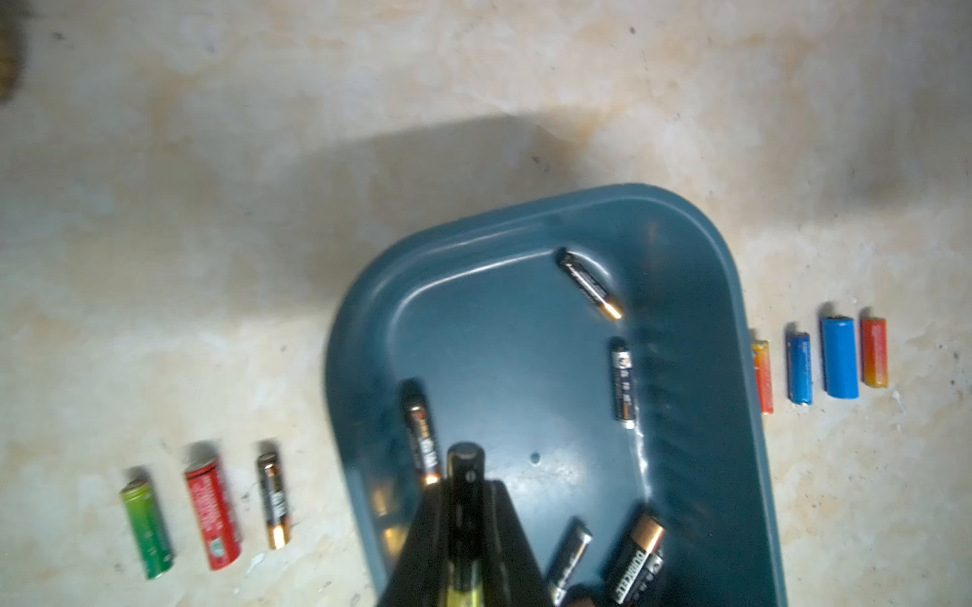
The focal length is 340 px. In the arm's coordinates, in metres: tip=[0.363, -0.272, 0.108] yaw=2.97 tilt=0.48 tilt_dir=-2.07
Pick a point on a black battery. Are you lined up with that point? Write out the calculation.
Black battery: at (464, 464)
Spot straight below the gripper: (474, 496)
Error right in the image: about -0.004 m
Error up in the image: about 0.013 m
Image right, in the arm's axes = (cos(yaw), sin(yaw)) = (cos(2.97), sin(2.97)) = (-0.985, 0.171)
Image up, in the arm's axes = (-sin(yaw), cos(yaw)) = (-0.171, -0.985)
Move = error right * image right + error up * image up = -0.004 * (-0.985, 0.171) + 0.013 * (-0.171, -0.985) = (0.002, -0.013) m
Target = tip + move = (0.363, -0.272) + (0.002, -0.013) = (0.365, -0.285) m
Length of the move = sqrt(0.002^2 + (-0.013)^2) = 0.013 m
Lined up (within 0.02 m)? 0.013 < 0.02, so yes
